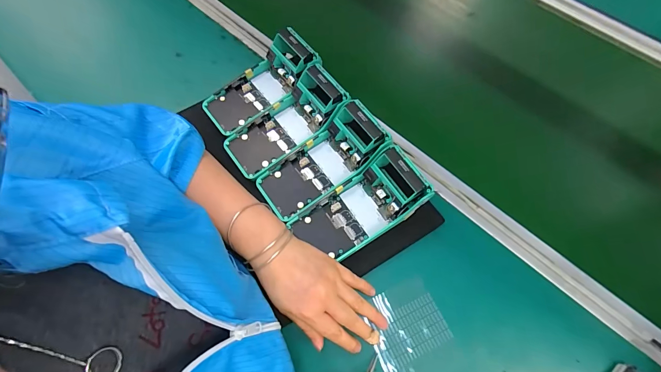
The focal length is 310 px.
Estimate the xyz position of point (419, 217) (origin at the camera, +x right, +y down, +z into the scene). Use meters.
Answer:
(0.120, 0.042, 0.426)

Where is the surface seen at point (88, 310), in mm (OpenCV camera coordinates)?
(-148, 76, 193)

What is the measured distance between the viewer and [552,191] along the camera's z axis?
0.633 metres

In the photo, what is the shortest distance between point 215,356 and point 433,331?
10.13 inches

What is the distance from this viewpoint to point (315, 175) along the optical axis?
0.432m

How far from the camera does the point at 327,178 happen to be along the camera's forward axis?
0.432 meters

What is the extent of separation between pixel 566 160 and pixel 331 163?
47.3cm

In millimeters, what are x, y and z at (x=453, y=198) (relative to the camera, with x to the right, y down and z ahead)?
(176, 18, 448)

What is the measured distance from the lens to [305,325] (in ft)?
1.118

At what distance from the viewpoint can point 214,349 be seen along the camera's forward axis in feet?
0.769

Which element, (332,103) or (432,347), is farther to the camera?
(332,103)

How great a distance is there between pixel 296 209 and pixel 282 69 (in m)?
0.224

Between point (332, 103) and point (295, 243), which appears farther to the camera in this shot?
point (332, 103)

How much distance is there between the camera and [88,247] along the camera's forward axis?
17.7 centimetres

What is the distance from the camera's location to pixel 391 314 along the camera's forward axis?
385mm

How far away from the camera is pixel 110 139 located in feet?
0.799

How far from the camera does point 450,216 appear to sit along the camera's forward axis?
0.432 m

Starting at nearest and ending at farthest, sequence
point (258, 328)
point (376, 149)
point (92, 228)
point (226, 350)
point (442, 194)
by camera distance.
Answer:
point (92, 228) < point (226, 350) < point (258, 328) < point (376, 149) < point (442, 194)

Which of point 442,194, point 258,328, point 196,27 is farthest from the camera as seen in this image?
point 196,27

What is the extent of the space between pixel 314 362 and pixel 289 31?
0.448 meters

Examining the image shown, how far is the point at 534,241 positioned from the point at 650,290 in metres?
0.331

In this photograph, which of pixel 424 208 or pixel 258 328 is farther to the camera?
pixel 424 208

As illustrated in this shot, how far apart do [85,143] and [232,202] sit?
151 mm
